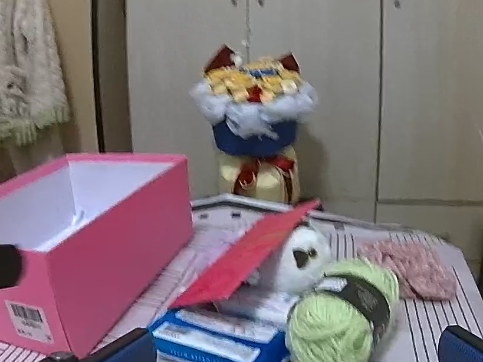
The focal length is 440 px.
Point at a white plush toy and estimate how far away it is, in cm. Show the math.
Pixel: (293, 269)
Opposite edges: (273, 290), (324, 236)
Apparent span = sqrt((324 - 273)^2 + (290 - 236)^2) = 74 px
Physical span: about 7.3 cm
Distance from the camera = focal length * physical span / apparent span = 440 * 7.3 / 74 = 43.4 cm
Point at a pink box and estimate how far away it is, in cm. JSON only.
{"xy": [96, 224], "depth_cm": 35.9}
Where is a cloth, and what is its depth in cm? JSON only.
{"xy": [420, 272], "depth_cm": 44.9}
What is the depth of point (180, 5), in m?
1.053
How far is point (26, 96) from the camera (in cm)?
109.5
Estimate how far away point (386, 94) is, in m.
1.118
